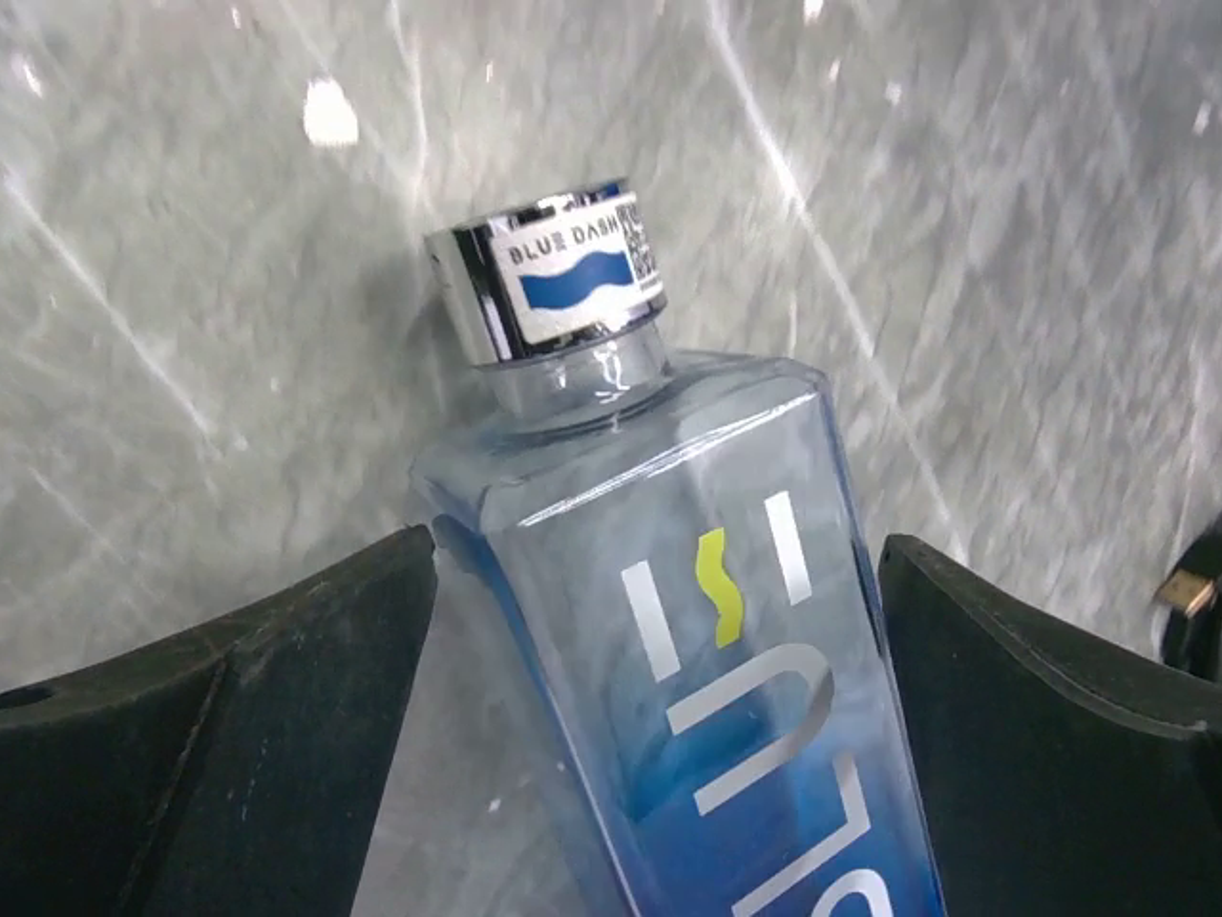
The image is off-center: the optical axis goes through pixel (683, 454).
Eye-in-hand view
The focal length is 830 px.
Determine the 3D coordinates of the bottle in the camera frame, defined as x right, y up, z backward, and express them in cm. Answer: (-0.7, -0.7, -11.6)
